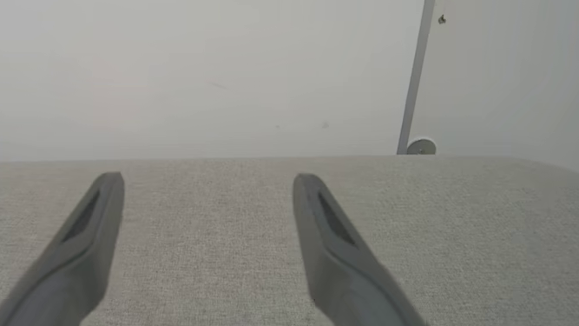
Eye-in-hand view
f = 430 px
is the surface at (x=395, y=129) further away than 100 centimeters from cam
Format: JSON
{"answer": false}
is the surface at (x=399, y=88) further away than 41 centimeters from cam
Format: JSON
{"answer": true}
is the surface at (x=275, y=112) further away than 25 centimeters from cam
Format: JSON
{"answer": true}
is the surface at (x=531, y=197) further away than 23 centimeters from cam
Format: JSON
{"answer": true}
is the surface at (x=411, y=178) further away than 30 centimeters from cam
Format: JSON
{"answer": true}
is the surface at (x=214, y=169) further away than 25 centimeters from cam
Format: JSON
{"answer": true}
